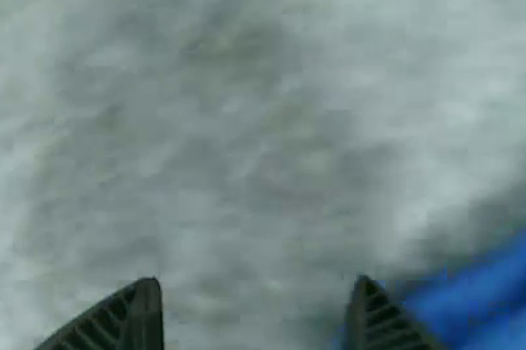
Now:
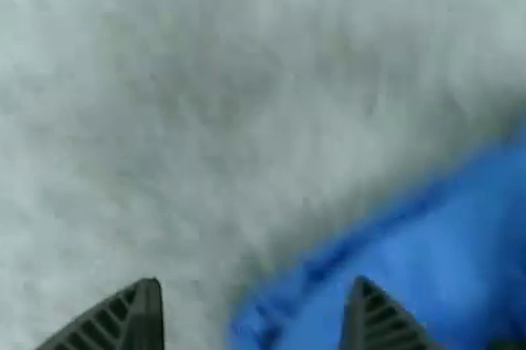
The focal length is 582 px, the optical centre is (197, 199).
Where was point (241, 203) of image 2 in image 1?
[415, 116]
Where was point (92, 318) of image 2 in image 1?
on the gripper
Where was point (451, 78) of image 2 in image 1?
out of view
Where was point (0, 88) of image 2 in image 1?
out of view
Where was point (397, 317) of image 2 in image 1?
on the gripper
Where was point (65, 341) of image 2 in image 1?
on the gripper
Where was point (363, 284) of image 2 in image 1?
on the gripper
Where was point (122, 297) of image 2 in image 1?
on the gripper
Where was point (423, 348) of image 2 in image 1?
on the gripper
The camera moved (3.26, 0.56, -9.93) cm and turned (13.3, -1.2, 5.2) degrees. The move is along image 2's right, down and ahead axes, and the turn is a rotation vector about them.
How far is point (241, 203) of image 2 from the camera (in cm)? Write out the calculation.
In image 1: (415, 116)
Lens distortion: small
With the camera's turn undone = (415, 116) rotated by (-13.3, 1.2, -5.2) degrees = (425, 232)
Shift in x = 425 - 241 = 184 px
Pixels from centre = 425 - 197 = 228 px
Depth = (focal length * move right - pixels from centre * move ahead) / shift = (582 * 3.26 - 228 * (-9.93)) / 184 = (1897.32 - (-2264.04)) / 184 = 4161.36 / 184 = 22.6 cm
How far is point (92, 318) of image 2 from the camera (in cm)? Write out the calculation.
In image 1: it moves with the camera, so can't triangulate
Depth ~ 11.2 cm
